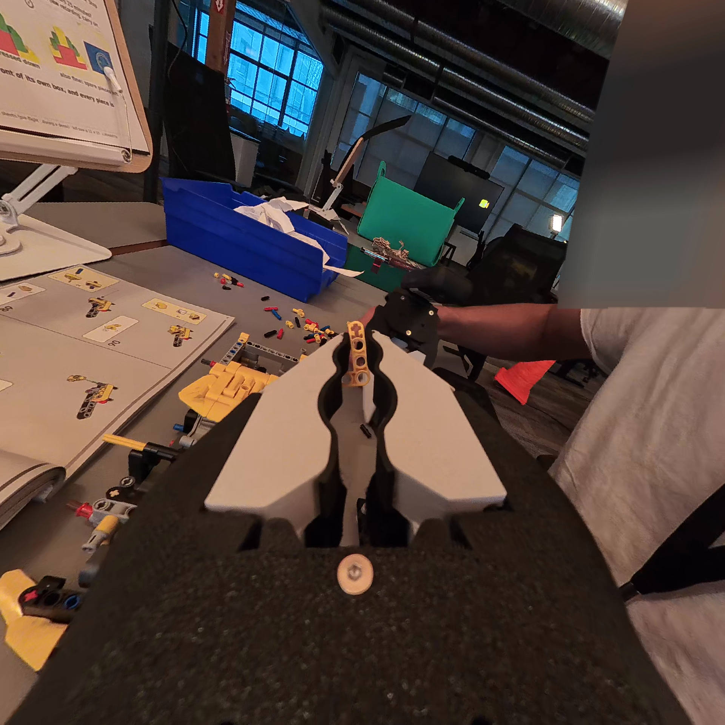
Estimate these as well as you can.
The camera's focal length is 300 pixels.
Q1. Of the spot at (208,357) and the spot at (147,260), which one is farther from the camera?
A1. The spot at (147,260) is further away.

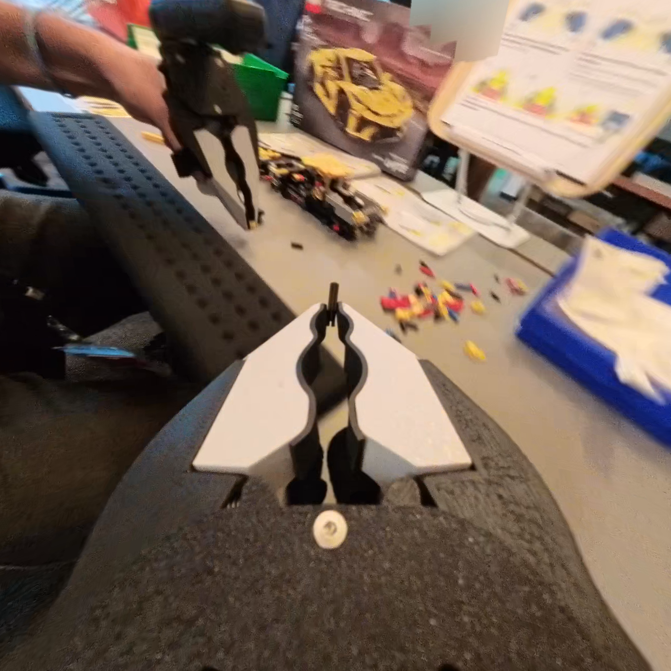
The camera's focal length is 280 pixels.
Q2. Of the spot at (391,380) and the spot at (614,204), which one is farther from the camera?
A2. The spot at (614,204) is further away.

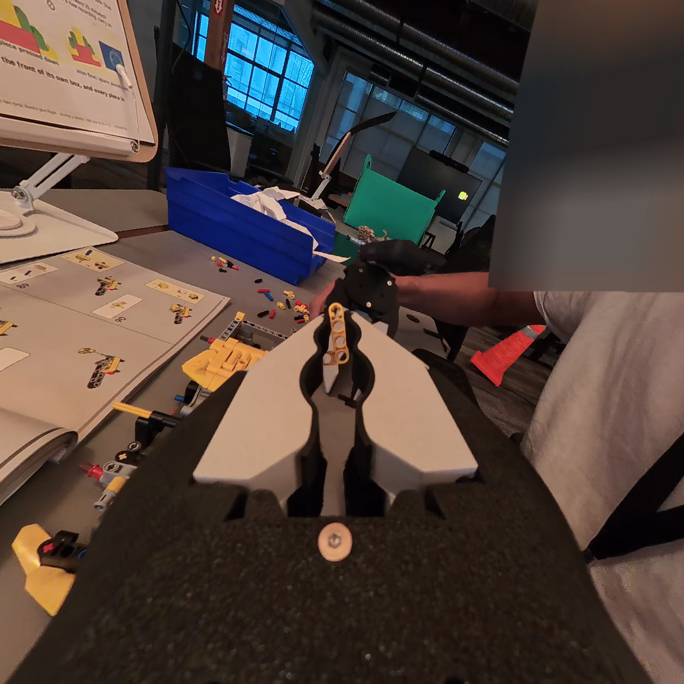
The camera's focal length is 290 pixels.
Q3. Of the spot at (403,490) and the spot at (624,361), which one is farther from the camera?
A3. The spot at (624,361) is further away.

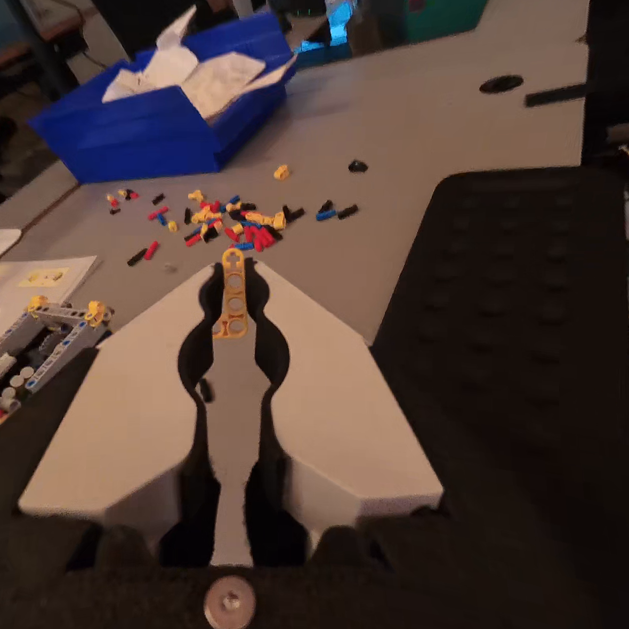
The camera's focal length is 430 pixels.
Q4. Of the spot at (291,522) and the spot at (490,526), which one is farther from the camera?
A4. The spot at (291,522) is further away.

